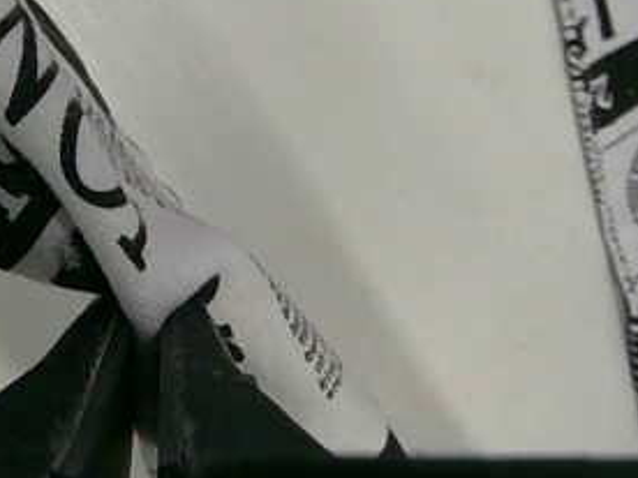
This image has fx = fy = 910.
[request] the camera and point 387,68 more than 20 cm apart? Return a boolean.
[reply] true
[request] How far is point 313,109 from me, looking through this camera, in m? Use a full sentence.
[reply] The distance between the lens and point 313,109 is 0.374 m.
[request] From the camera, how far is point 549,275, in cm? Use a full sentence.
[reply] The distance between the lens and point 549,275 is 44.5 cm.
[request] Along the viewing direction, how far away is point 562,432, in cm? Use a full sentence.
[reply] Along the camera's viewing axis, point 562,432 is 47.4 cm out.
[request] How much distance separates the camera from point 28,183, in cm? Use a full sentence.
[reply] The camera is separated from point 28,183 by 11.9 cm.
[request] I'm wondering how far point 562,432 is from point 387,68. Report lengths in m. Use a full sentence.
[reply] Measured in 3D, the distance from point 387,68 to point 562,432 is 0.211 m.
